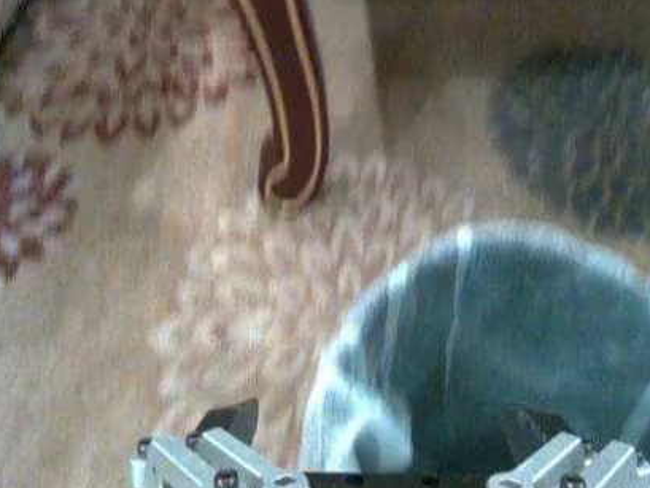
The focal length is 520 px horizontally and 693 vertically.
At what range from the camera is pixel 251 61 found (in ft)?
2.94

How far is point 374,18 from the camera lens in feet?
3.10

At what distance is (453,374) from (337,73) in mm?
578

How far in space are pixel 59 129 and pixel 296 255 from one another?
43.8 cm

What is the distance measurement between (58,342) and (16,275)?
0.12 metres

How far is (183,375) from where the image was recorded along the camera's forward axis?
581 millimetres

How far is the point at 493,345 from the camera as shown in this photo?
13.51 inches

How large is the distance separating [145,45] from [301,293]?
1.721 feet

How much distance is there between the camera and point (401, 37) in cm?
91.0

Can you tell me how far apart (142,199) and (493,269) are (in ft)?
1.84

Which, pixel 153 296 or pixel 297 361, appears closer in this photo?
pixel 297 361

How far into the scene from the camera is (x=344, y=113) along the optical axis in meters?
0.81

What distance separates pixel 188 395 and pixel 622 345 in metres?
0.43

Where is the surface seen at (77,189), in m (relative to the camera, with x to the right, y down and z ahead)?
(-0.353, -0.058, 0.755)

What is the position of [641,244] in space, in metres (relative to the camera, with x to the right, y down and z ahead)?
(0.406, 0.000, 0.638)

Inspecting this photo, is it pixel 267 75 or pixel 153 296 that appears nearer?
pixel 267 75

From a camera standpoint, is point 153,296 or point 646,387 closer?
point 646,387

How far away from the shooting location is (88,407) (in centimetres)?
56.6

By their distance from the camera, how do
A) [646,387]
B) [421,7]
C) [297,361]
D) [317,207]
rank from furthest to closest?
[421,7] > [317,207] > [297,361] > [646,387]

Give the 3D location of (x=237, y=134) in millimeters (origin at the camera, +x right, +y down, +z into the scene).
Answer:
(-134, -127, 800)

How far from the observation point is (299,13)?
557 mm

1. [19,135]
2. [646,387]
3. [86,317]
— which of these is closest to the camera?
[646,387]

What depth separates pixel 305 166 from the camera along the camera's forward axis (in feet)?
2.18
